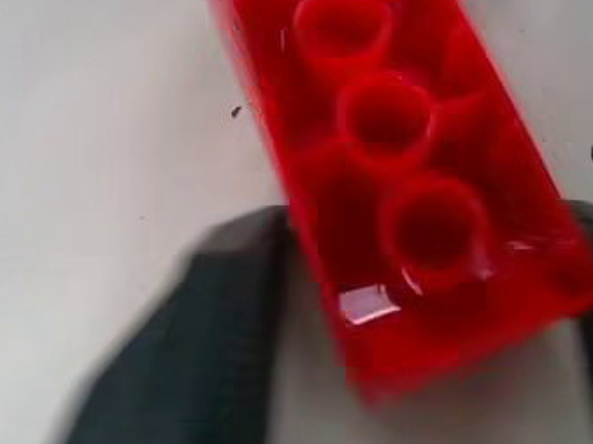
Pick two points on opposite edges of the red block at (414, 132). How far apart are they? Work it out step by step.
Actual size ≈ 3.0 cm
Edges: (285, 184), (507, 95)
Apparent size = √((507 − 285)² + (184 − 95)²) = 239 px
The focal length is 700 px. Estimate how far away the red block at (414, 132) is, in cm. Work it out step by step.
Depth = focal length × actual size ÷ apparent size = 700 × 3.0 ÷ 239 = 8.8 cm
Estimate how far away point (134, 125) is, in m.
0.117
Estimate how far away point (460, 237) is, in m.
0.088
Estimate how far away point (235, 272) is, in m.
0.080
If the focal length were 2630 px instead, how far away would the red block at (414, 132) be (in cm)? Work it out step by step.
Depth = focal length × actual size ÷ apparent size = 2630 × 3.0 ÷ 239 = 33.0 cm
